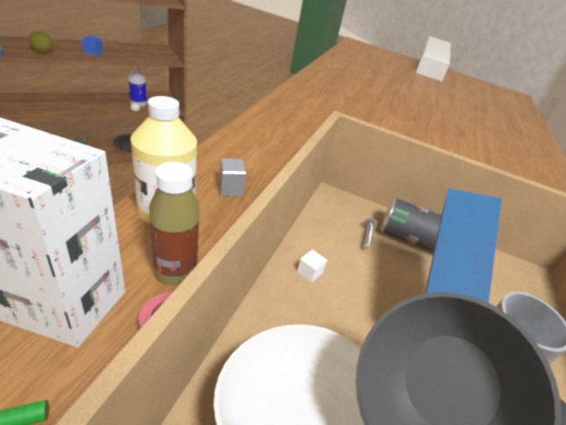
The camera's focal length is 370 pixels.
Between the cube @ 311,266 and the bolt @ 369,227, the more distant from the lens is the bolt.
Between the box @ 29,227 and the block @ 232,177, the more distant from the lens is the block.
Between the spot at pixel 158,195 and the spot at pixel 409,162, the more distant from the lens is the spot at pixel 409,162.
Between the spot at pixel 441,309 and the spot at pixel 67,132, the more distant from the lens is the spot at pixel 67,132.
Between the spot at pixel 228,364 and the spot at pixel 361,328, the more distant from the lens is the spot at pixel 361,328.
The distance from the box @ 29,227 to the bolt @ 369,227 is 15.0 inches.
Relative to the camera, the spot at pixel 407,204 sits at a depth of 19.6 inches.
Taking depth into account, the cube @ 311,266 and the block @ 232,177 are 7.0 inches apart.
